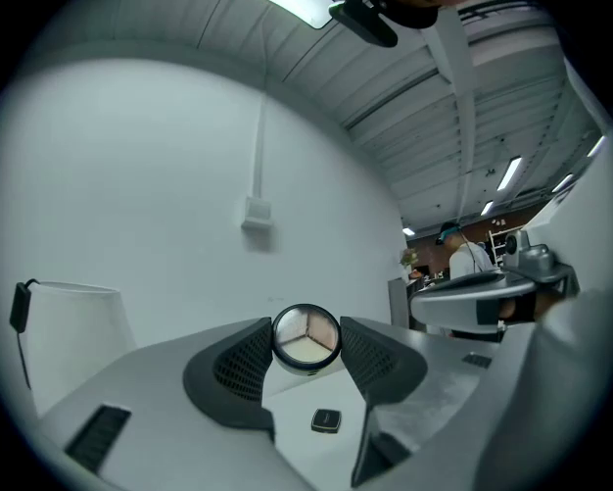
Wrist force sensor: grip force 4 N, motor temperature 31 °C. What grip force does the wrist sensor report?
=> The wrist sensor reports a grip force of 4 N.
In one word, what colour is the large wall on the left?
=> White
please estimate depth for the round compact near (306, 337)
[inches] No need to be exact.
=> 3
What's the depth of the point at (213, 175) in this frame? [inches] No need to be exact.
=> 16
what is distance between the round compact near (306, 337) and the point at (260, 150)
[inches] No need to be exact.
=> 26
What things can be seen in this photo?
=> A round object held in a gripper, a small dark object on a white surface, a pale tapered object like a lampshade, a wall-mounted box, a person, another machine and ceiling lights.
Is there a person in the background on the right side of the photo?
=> Yes, there is.
